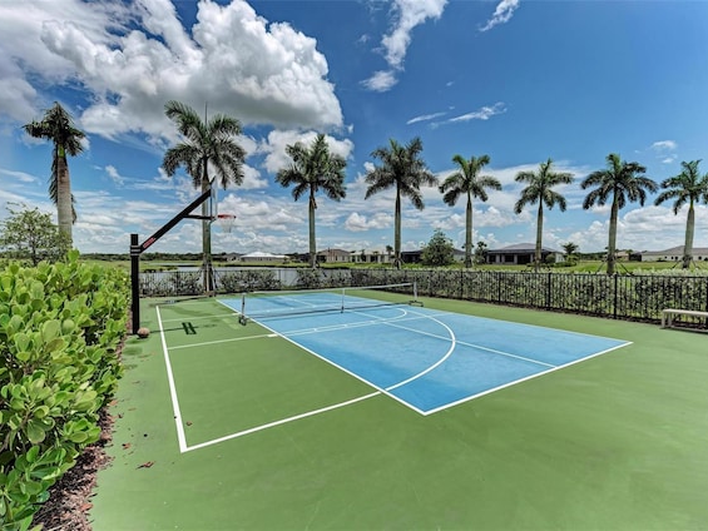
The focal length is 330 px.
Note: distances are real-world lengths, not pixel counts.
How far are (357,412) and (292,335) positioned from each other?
18.5 ft

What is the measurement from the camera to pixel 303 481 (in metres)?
3.42

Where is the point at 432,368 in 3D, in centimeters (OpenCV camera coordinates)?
(165, 219, 695)

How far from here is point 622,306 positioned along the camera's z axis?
42.1 feet

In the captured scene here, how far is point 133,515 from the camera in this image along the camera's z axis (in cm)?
292

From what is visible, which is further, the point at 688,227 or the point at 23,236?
the point at 688,227

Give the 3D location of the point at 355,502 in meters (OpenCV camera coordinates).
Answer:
(0.01, 2.27, 3.12)

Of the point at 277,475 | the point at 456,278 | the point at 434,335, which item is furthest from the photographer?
the point at 456,278

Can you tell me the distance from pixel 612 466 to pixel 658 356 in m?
5.96

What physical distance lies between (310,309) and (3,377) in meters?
13.7

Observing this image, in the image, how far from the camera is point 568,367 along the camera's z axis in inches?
278

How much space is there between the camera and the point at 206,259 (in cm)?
2212

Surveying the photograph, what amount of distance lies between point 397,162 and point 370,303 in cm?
1439

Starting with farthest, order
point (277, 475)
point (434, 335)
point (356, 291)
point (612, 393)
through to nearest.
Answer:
1. point (356, 291)
2. point (434, 335)
3. point (612, 393)
4. point (277, 475)

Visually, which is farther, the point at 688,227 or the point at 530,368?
the point at 688,227

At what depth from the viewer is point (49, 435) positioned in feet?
8.13

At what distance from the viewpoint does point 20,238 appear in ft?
39.4

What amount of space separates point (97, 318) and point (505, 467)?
5617mm

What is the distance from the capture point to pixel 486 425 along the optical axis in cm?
462

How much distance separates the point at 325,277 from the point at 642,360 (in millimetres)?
21904

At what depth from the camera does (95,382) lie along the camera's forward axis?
3.24 m

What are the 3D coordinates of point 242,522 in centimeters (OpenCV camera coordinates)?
(-99, 229, 287)

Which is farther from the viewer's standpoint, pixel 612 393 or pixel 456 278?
pixel 456 278
